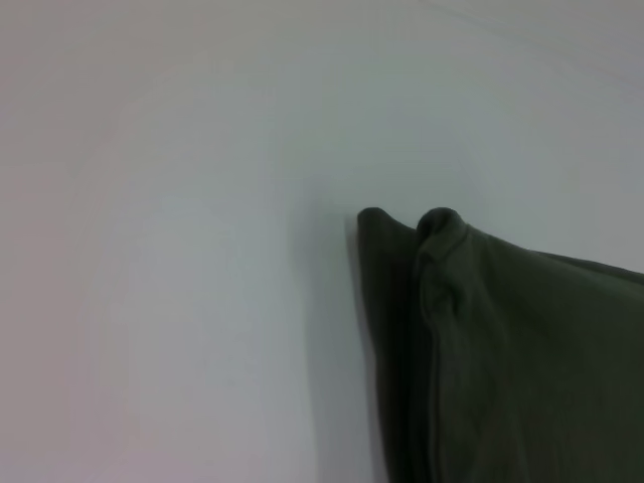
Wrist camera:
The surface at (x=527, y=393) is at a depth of 25.0 cm.
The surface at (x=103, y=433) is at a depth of 18.2 cm.
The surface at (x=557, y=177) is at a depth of 35.0 cm.
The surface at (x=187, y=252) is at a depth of 22.6 cm.
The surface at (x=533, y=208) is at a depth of 32.6 cm.
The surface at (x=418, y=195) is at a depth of 29.4 cm.
